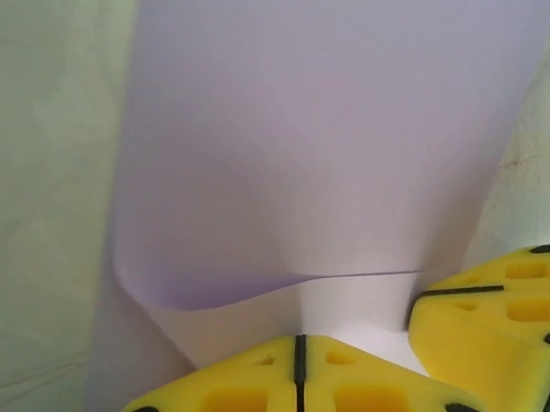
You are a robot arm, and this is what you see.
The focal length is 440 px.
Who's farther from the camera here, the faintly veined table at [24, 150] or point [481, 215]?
point [481, 215]
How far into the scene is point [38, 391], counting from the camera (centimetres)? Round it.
~7 centimetres
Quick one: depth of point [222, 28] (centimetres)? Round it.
~6 centimetres
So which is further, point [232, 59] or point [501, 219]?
point [501, 219]
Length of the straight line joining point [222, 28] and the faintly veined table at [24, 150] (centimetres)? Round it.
~3 centimetres
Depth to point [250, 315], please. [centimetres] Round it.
~8 centimetres
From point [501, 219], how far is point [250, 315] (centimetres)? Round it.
~9 centimetres
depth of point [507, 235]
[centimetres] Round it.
~14 centimetres
